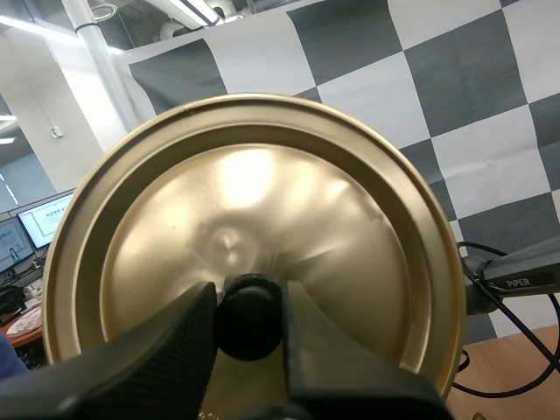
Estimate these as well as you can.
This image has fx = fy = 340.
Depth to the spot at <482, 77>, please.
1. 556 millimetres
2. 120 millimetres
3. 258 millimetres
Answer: 1
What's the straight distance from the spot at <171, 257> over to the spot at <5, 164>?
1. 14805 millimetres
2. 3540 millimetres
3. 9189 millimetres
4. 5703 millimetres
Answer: 4
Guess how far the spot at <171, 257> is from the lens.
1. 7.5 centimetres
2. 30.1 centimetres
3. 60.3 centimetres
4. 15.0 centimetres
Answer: 4
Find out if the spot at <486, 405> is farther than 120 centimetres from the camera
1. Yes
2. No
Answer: 2
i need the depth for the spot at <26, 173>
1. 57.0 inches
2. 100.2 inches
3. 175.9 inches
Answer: 3
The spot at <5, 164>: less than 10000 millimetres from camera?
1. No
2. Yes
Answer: 2
